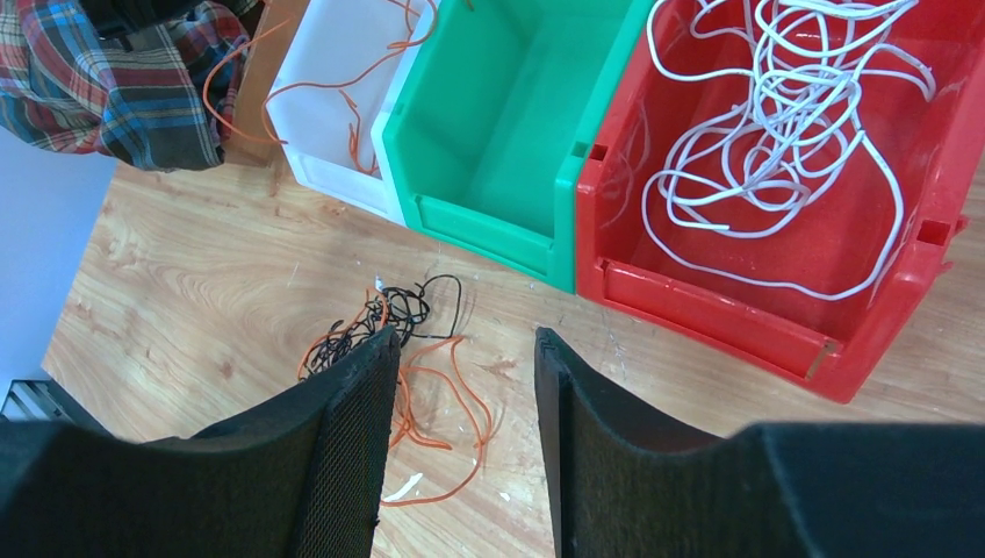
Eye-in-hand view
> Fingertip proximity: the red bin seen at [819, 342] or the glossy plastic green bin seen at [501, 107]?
the red bin
